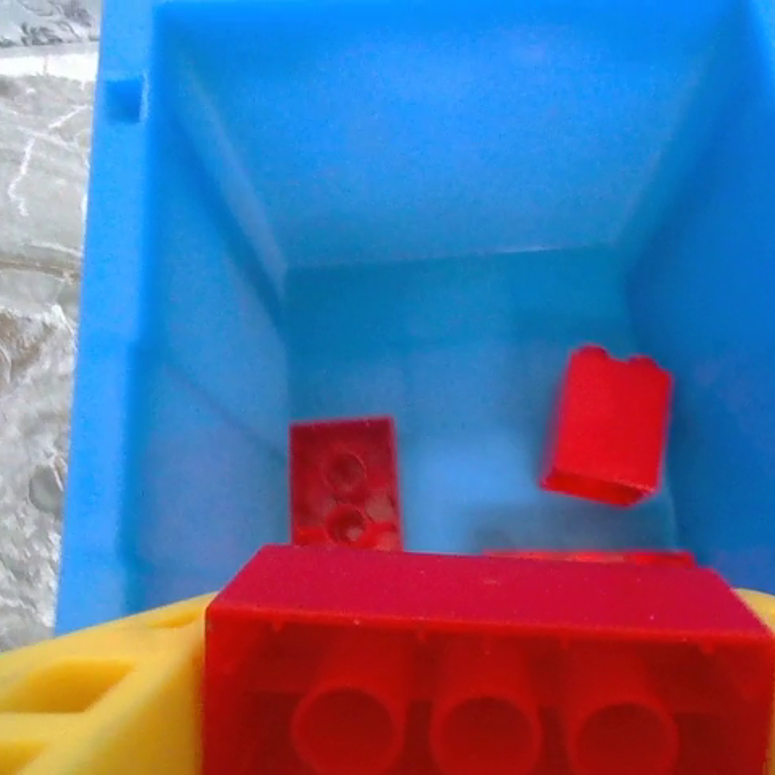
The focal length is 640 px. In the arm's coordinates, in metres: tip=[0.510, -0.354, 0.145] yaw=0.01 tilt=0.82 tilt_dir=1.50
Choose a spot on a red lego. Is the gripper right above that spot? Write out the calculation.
Red lego: pixel (494, 662)
Spot straight below the gripper: (485, 626)
Offset right in the picture ≈ -0.002 m
Offset up in the picture ≈ -0.003 m
Picture right, in the arm's axes = (cos(yaw), sin(yaw)) = (cos(0.01), sin(0.01)) = (1.000, 0.010)
Picture up, in the arm's axes = (-sin(yaw), cos(yaw)) = (-0.010, 1.000)
Move = offset right × picture right + offset up × picture up = -0.002 × (1.000, 0.010) + (-0.003) × (-0.010, 1.000) = (-0.002, -0.003) m
Goal = tip + move = (0.510, -0.354) + (-0.002, -0.003) = (0.508, -0.357) m
Length of the move = √((-0.002)² + (-0.003)²) = 0.004 m
Lined up (within 0.02 m)? 0.004 < 0.02, so yes
